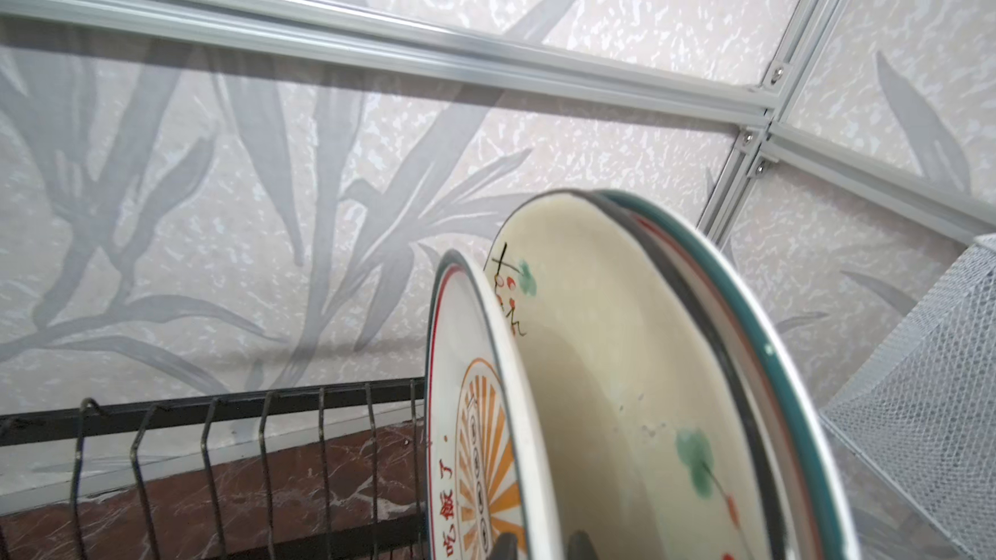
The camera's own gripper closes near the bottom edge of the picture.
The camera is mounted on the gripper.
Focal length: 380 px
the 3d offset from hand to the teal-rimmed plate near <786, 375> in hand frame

1.6 inches right, then 2.1 inches up, then 0.3 inches back

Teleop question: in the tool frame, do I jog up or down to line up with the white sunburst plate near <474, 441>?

Down

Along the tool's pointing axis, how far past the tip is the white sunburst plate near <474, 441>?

2.8 inches

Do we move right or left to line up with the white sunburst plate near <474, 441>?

Left

